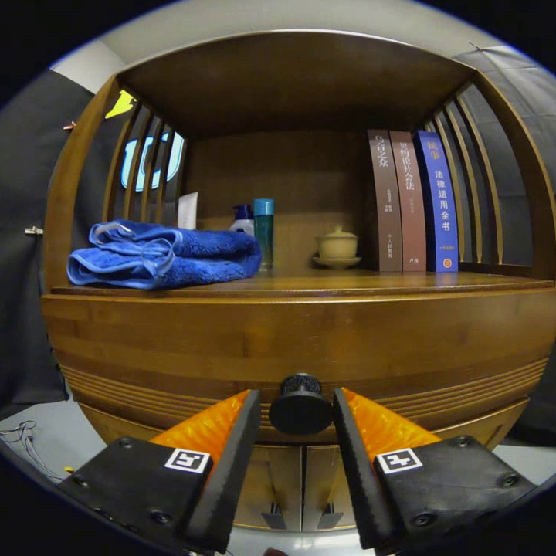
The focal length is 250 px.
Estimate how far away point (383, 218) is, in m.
0.34
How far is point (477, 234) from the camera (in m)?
0.30
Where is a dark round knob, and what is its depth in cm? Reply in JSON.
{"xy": [299, 408], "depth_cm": 12.6}
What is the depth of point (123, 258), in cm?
17.0
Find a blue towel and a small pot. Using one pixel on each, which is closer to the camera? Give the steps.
Blue towel: pixel (213, 263), depth ≈ 22.0 cm
Small pot: pixel (337, 244), depth ≈ 41.1 cm
Depths: 22.0 < 41.1
Closer to the camera: blue towel
